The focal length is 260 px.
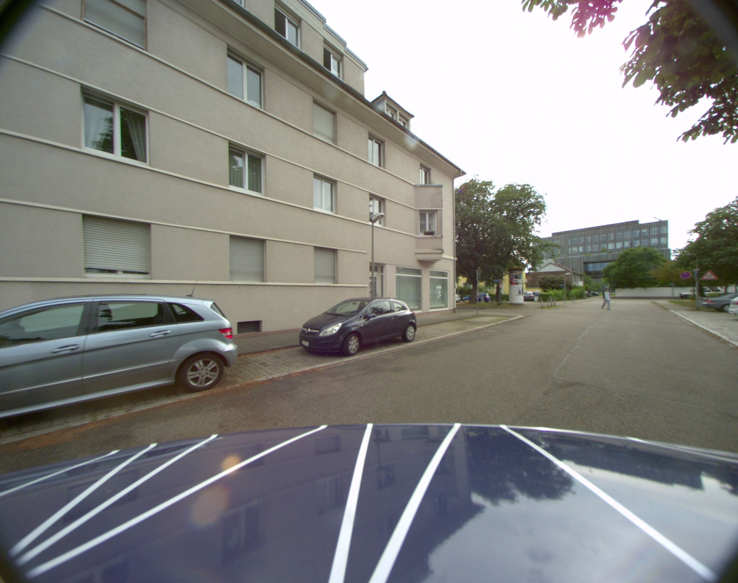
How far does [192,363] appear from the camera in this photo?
4079 mm

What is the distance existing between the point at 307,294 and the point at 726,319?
23556 mm

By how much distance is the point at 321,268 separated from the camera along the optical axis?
1076 centimetres

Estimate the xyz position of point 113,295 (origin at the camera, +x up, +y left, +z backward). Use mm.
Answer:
(-31, 6298, -6345)

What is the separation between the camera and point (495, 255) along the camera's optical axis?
3035 centimetres

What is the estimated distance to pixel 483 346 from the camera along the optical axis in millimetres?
8160

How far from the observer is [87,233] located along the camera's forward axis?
6139 mm

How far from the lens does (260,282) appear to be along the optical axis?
8985 mm

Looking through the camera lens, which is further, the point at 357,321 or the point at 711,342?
the point at 711,342

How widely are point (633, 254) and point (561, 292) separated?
74.4ft

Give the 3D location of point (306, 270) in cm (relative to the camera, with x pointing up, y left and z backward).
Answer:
(94, 249, -1009)

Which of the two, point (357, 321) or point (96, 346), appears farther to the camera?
point (357, 321)

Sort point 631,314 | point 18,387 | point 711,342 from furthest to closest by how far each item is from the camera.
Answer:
point 631,314, point 711,342, point 18,387

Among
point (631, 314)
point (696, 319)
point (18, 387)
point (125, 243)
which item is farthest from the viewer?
point (631, 314)

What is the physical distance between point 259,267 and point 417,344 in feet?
19.6

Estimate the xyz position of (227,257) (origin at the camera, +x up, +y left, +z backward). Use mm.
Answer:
(1155, 4501, -8155)

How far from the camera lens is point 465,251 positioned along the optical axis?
25.3 m

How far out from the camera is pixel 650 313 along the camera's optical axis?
18.9 meters

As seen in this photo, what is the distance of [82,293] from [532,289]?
6851cm

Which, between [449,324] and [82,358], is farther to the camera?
[449,324]

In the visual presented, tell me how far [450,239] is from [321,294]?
37.3 feet

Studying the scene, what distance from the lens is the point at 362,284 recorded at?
12215 mm

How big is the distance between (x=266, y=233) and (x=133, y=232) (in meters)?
3.43
